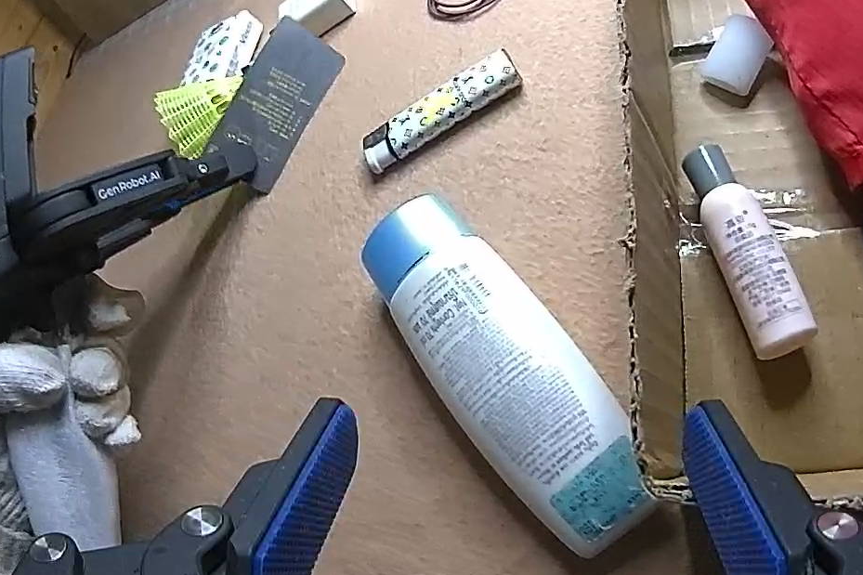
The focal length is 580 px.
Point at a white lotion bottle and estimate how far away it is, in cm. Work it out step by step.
Pixel: (503, 355)
Opposite edges: (452, 415), (564, 329)
Span in the image = sqrt((564 - 452)^2 + (415 - 329)^2) = 141 px
Real span ≈ 4.7 cm
Distance = focal length * real span / span in the image = 580 * 4.7 / 141 = 19.3 cm
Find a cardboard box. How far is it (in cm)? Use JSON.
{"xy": [634, 132], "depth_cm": 15.0}
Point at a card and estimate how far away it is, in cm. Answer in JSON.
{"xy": [289, 98], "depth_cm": 30.3}
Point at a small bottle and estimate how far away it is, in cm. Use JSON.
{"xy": [748, 254], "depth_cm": 16.1}
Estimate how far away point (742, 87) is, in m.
0.198
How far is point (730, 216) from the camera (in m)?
0.168
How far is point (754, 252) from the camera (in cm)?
16.0
